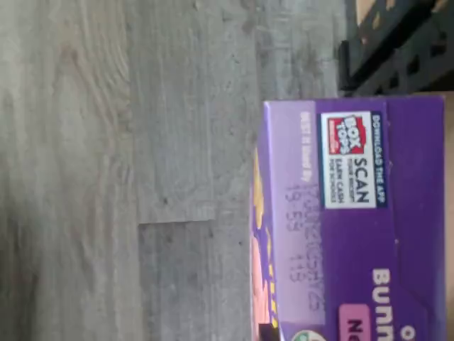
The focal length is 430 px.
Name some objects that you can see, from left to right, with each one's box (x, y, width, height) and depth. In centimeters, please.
- black plastic crate: [338, 0, 97, 90], 30.8 cm
- black plastic crate: [349, 0, 105, 96], 24.7 cm

